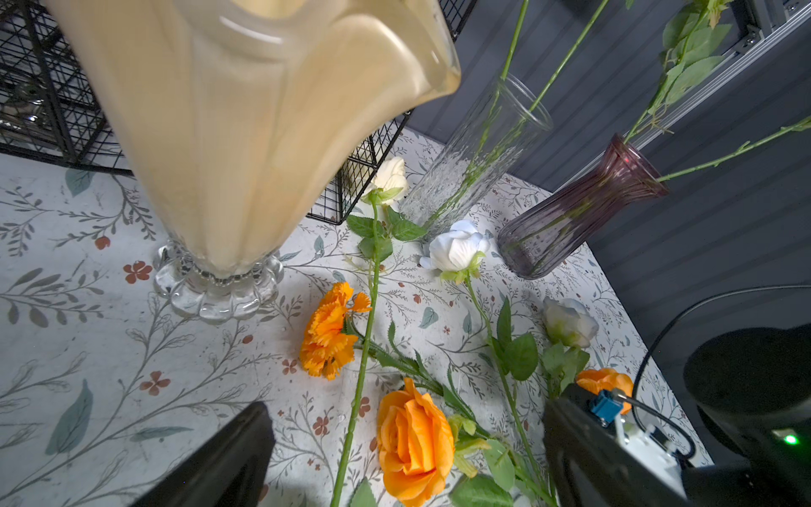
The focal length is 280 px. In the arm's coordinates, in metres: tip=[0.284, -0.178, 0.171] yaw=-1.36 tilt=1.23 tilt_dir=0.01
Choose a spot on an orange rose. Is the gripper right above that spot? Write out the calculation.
Orange rose: pixel (415, 435)
Spot straight below the gripper: (295, 465)
Offset right in the picture ≈ 0.057 m
Offset up in the picture ≈ 0.011 m
Picture right, in the arm's axes = (cos(yaw), sin(yaw)) = (cos(-1.36), sin(-1.36)) = (0.209, -0.978)
Picture up, in the arm's axes = (-sin(yaw), cos(yaw)) = (0.978, 0.209)
Move = offset right × picture right + offset up × picture up = 0.057 × (0.209, -0.978) + 0.011 × (0.978, 0.209) = (0.023, -0.053) m
Target = tip + move = (0.284, -0.178) + (0.023, -0.053) = (0.307, -0.231) m
Distance to move = √(0.023² + (-0.053)²) = 0.058 m
Lined up (within 0.02 m)? 0.058 ≥ 0.02, so no
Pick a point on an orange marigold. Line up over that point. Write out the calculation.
Orange marigold: pixel (327, 351)
Spot straight below the gripper: (295, 465)
Offset right in the picture ≈ -0.001 m
Offset up in the picture ≈ 0.064 m
Picture right, in the arm's axes = (cos(yaw), sin(yaw)) = (cos(-1.36), sin(-1.36)) = (0.209, -0.978)
Picture up, in the arm's axes = (-sin(yaw), cos(yaw)) = (0.978, 0.209)
Move = offset right × picture right + offset up × picture up = -0.001 × (0.209, -0.978) + 0.064 × (0.978, 0.209) = (0.062, 0.014) m
Target = tip + move = (0.284, -0.178) + (0.062, 0.014) = (0.346, -0.164) m
Distance to move = √(0.062² + 0.014²) = 0.064 m
Lined up already (within 0.02 m)? 0.064 ≥ 0.02, so no
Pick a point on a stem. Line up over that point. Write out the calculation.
Stem: pixel (367, 340)
Spot straight below the gripper: (295, 465)
Offset right in the picture ≈ 0.039 m
Offset up in the picture ≈ 0.089 m
Picture right, in the arm's axes = (cos(yaw), sin(yaw)) = (cos(-1.36), sin(-1.36)) = (0.209, -0.978)
Picture up, in the arm's axes = (-sin(yaw), cos(yaw)) = (0.978, 0.209)
Move = offset right × picture right + offset up × picture up = 0.039 × (0.209, -0.978) + 0.089 × (0.978, 0.209) = (0.095, -0.020) m
Target = tip + move = (0.284, -0.178) + (0.095, -0.020) = (0.379, -0.198) m
Distance to move = √(0.095² + (-0.020)²) = 0.097 m
Lined up already (within 0.02 m)? 0.097 ≥ 0.02, so no
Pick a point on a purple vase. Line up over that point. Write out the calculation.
Purple vase: pixel (542, 236)
Spot straight below the gripper: (295, 465)
Offset right in the picture ≈ 0.289 m
Offset up in the picture ≈ 0.280 m
Picture right, in the arm's axes = (cos(yaw), sin(yaw)) = (cos(-1.36), sin(-1.36)) = (0.209, -0.978)
Picture up, in the arm's axes = (-sin(yaw), cos(yaw)) = (0.978, 0.209)
Move = offset right × picture right + offset up × picture up = 0.289 × (0.209, -0.978) + 0.280 × (0.978, 0.209) = (0.334, -0.224) m
Target = tip + move = (0.284, -0.178) + (0.334, -0.224) = (0.618, -0.402) m
Distance to move = √(0.334² + (-0.224)²) = 0.402 m
Lined up already (within 0.02 m)? 0.402 ≥ 0.02, so no
